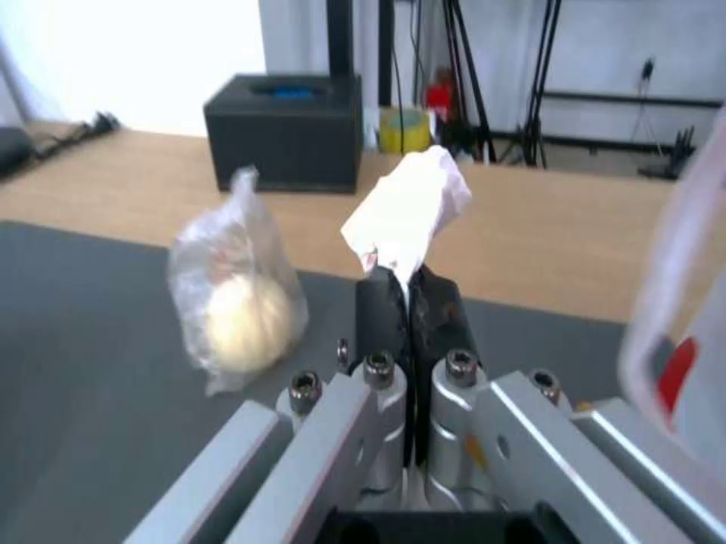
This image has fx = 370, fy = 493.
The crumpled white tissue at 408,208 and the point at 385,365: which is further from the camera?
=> the crumpled white tissue at 408,208
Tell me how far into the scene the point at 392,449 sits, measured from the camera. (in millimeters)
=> 91 mm
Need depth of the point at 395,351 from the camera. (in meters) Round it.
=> 0.10 m
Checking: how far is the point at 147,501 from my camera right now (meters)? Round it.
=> 0.25 m
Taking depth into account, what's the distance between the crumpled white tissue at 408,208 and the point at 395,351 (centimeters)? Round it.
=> 4 cm
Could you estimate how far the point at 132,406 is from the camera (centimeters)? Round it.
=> 30 cm
